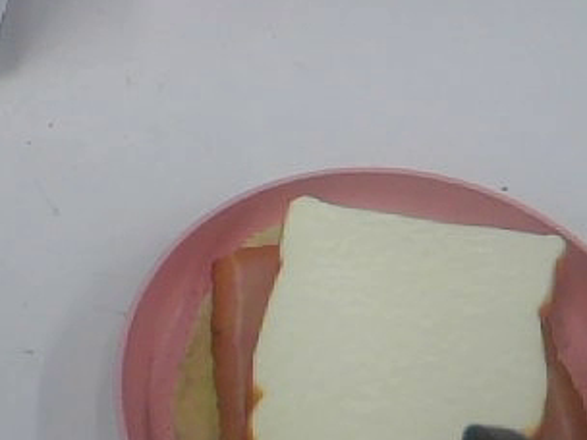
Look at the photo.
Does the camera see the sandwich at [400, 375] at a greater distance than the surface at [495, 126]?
no

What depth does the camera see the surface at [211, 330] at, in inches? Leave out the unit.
15.6

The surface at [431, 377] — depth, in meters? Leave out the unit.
0.349

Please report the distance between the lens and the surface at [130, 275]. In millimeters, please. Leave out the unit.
441

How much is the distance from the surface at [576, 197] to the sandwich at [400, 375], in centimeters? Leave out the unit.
17.6

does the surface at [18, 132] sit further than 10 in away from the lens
yes

